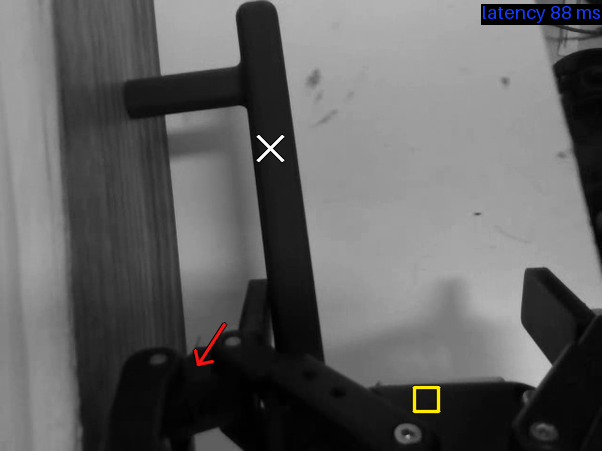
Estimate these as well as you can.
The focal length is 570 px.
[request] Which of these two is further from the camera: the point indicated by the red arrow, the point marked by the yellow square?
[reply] point indicated by the red arrow
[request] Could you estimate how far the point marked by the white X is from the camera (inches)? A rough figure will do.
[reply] 7
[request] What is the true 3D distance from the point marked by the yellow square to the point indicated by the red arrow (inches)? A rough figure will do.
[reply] 2
